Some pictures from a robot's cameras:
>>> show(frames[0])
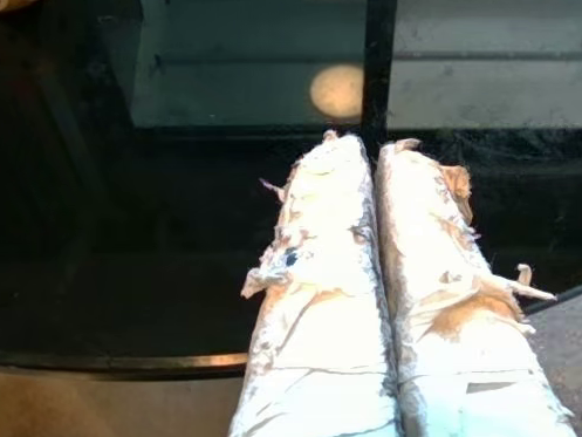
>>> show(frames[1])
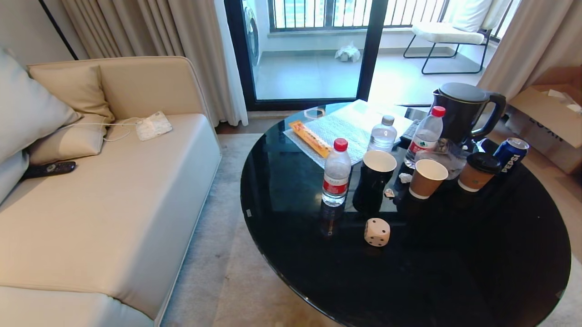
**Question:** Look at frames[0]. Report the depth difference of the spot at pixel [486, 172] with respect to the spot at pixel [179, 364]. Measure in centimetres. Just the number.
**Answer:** 5

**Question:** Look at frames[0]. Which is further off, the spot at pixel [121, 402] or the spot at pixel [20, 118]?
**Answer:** spot at pixel [121, 402]

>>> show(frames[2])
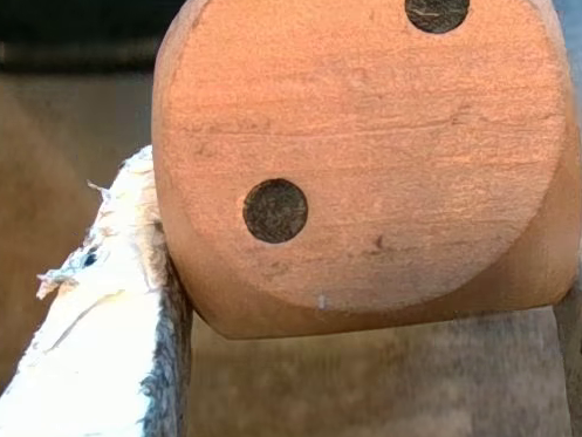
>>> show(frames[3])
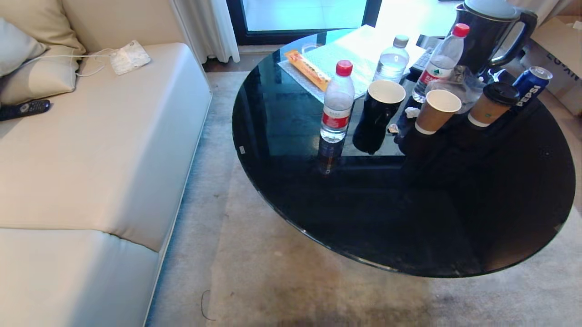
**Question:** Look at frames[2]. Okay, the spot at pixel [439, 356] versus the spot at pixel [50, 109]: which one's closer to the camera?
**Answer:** spot at pixel [439, 356]

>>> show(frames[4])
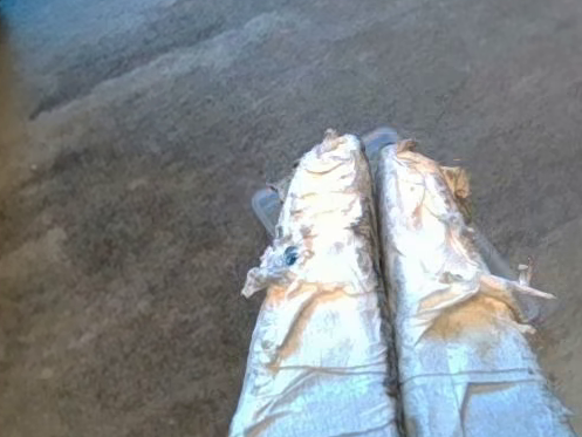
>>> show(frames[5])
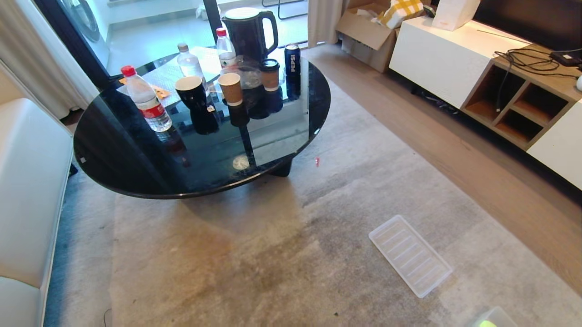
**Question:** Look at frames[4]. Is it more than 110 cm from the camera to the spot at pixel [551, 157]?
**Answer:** No

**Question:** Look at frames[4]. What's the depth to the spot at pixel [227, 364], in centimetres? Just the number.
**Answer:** 73

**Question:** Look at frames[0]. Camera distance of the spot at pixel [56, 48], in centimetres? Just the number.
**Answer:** 40

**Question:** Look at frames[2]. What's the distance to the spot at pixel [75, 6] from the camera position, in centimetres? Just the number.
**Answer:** 29

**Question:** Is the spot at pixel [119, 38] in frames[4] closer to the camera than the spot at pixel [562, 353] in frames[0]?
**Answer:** No

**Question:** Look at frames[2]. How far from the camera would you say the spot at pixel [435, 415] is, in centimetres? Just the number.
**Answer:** 64

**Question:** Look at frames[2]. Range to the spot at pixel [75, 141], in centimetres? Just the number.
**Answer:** 75

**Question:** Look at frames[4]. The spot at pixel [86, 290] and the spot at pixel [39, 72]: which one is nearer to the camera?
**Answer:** spot at pixel [86, 290]

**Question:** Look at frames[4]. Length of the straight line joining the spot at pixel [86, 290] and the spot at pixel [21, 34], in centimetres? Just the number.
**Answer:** 39

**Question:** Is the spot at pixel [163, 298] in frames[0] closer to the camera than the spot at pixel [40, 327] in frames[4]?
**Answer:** Yes

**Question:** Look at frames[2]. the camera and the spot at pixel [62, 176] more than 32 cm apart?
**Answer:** Yes

